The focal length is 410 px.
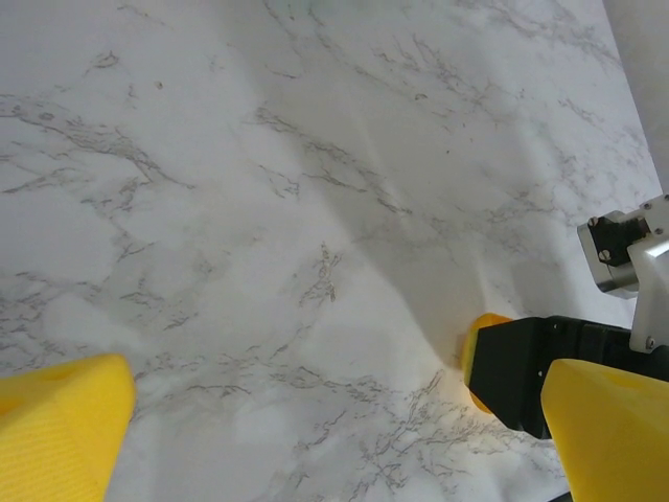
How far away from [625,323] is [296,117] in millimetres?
377

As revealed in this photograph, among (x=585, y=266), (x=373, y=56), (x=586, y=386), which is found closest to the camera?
(x=586, y=386)

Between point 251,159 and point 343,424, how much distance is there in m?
0.158

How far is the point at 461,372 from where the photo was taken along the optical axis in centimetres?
27.5

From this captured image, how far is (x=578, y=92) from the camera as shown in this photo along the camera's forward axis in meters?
0.484

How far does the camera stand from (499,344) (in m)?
0.229

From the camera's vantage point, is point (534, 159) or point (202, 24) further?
point (534, 159)

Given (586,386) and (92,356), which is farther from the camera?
(92,356)

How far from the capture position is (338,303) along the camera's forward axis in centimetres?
24.2

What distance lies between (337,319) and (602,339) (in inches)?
5.19

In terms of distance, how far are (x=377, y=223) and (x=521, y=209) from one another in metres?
0.162

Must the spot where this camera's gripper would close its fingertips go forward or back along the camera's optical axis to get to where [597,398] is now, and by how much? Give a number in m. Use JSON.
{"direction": "back", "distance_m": 0.019}

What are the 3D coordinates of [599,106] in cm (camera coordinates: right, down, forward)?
(33.2, -17.8, 50.5)

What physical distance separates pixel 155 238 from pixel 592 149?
477 mm

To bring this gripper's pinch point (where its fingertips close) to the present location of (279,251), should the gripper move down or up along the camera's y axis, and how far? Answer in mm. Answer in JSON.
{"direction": "up", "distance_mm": 28}

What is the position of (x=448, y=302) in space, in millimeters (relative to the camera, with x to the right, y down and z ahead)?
(81, 38, 287)

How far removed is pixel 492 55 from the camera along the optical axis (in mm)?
406

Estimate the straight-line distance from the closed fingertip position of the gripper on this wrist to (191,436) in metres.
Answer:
0.124

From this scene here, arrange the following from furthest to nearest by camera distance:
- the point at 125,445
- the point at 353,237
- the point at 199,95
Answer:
the point at 353,237, the point at 199,95, the point at 125,445

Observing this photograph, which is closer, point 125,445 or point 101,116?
point 125,445

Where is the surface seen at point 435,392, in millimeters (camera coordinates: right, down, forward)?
(65, 92, 260)

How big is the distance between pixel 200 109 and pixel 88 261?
0.339 ft

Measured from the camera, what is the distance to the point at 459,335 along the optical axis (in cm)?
28.4

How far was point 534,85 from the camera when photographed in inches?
17.07

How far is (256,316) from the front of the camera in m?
0.215

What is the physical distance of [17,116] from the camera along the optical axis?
0.603ft

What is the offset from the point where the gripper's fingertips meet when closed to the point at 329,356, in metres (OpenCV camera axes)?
(-0.003, 0.030, 0.135)
